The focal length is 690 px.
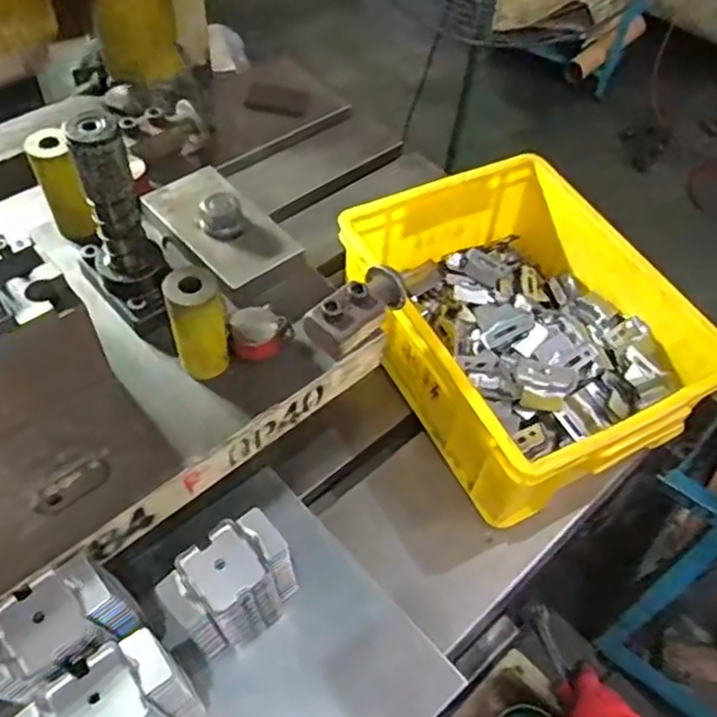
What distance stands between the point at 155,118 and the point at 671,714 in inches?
58.78

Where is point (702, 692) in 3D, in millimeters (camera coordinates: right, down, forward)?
(691, 669, 1365)

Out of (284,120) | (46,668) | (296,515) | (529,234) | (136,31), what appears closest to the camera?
(136,31)

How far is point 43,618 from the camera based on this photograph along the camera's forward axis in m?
0.456

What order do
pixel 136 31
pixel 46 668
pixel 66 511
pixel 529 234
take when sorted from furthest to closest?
pixel 529 234 → pixel 66 511 → pixel 46 668 → pixel 136 31

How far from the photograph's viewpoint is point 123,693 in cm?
42.8

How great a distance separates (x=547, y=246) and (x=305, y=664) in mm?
541

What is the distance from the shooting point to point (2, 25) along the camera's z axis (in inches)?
12.27

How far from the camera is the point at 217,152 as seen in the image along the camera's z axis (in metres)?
1.013

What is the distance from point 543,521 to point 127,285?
43.9cm

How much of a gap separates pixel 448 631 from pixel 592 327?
354 millimetres

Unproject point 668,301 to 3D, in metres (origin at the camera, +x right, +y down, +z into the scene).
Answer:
(0.310, -0.057, 0.680)

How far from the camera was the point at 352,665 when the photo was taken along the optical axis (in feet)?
1.909

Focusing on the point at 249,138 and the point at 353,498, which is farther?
the point at 249,138

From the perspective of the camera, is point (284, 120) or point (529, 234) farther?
point (284, 120)

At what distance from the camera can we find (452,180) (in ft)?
2.483

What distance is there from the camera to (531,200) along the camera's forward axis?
81.2cm

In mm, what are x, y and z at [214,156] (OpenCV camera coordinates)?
(-208, -293, 1005)

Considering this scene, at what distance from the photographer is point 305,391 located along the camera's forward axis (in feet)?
1.955

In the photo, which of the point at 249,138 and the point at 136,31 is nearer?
the point at 136,31

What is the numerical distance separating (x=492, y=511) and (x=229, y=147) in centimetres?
67.7

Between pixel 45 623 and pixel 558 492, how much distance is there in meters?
0.449

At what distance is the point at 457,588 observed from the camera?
0.622 meters
